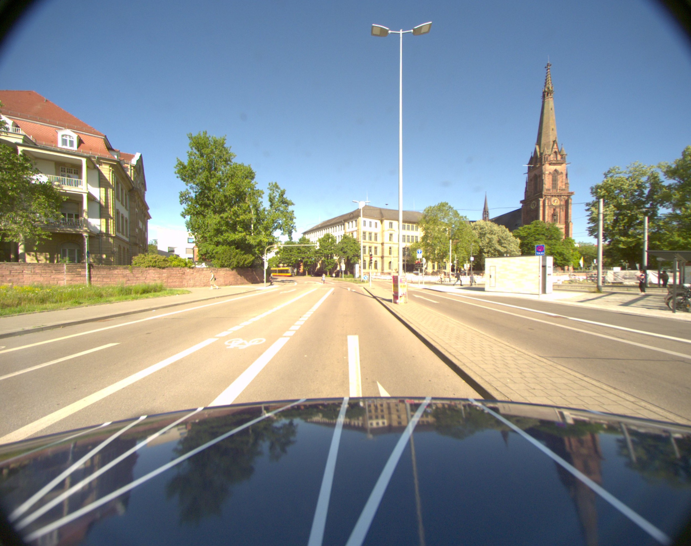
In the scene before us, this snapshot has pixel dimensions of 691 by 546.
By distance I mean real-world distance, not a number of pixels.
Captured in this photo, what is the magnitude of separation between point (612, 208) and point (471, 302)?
157 ft

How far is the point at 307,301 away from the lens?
14823mm

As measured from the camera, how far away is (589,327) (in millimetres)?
7669

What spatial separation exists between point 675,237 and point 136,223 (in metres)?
86.2

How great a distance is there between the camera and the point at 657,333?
22.9 feet

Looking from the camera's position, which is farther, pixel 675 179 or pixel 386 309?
pixel 675 179

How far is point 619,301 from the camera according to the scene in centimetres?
1439

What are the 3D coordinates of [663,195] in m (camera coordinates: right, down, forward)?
(47.10, -11.87, 36.05)

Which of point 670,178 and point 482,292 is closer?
point 482,292

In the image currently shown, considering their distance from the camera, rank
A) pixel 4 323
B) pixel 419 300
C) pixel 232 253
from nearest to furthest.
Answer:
pixel 4 323 < pixel 419 300 < pixel 232 253

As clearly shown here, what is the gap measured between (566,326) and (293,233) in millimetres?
33868

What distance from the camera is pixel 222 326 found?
26.6 ft

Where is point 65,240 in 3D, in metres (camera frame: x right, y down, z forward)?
(-32.21, -4.04, 27.74)

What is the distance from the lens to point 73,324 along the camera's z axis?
842 centimetres

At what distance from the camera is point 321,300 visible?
15.2m

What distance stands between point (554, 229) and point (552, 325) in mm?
90782

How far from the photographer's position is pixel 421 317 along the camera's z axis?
27.1 ft

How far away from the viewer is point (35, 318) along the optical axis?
9191 millimetres

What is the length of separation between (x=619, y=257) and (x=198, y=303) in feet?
202

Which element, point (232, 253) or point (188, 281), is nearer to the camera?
point (188, 281)

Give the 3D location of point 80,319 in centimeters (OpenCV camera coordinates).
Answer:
(-1023, 167, 931)

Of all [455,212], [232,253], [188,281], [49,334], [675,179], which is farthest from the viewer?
[455,212]

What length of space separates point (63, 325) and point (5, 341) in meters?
1.65
